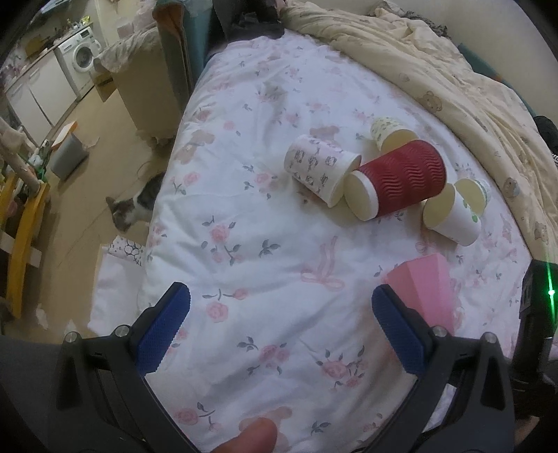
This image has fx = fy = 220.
the spot at x=216, y=62 further from lens than the floral bedsheet at x=244, y=244
Yes.
Say the depth of the spot at x=148, y=242. [metres]
0.210
Give me the depth of the spot at x=126, y=196. [metres]
0.781
What depth does the camera see the spot at x=204, y=198 at (metres)?
0.229
Compute the depth of the spot at x=288, y=404 in camera coordinates. [metres]
0.150
